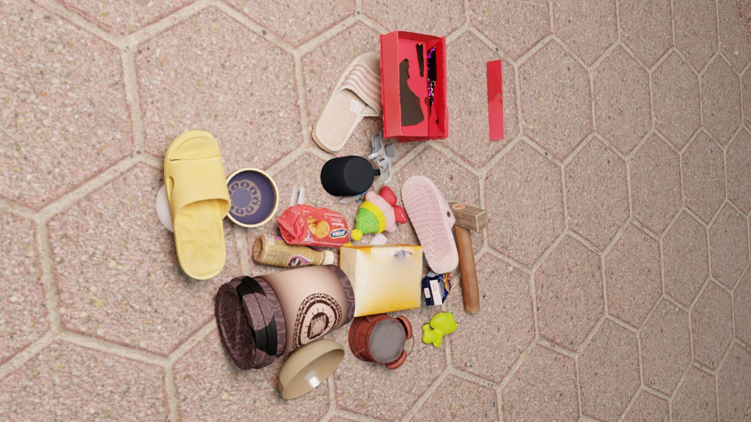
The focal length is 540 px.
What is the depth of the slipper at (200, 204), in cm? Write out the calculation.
Opposite edges: (185, 132), (210, 278)
Physical span across the view: about 25.7 cm
Apparent span = sqrt((210 - 185)^2 + (278 - 132)^2) = 148 px
Distance = focal length * physical span / apparent span = 540 * 25.7 / 148 = 93.8 cm
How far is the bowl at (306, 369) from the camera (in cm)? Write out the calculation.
Opposite edges: (277, 387), (342, 347)
Physical span across the view: about 15.6 cm
Apparent span = sqrt((342 - 277)^2 + (387 - 347)^2) = 76 px
Distance = focal length * physical span / apparent span = 540 * 15.6 / 76 = 110.8 cm
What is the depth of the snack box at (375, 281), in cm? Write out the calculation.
Opposite edges: (339, 265), (423, 265)
Physical span across the view: about 18.6 cm
Apparent span = 423 - 339 = 84 px
Distance = focal length * physical span / apparent span = 540 * 18.6 / 84 = 119.6 cm
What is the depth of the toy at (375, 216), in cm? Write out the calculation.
Opposite edges: (350, 232), (407, 218)
Physical span across the view: about 12.8 cm
Apparent span = sqrt((407 - 350)^2 + (232 - 218)^2) = 59 px
Distance = focal length * physical span / apparent span = 540 * 12.8 / 59 = 117.2 cm
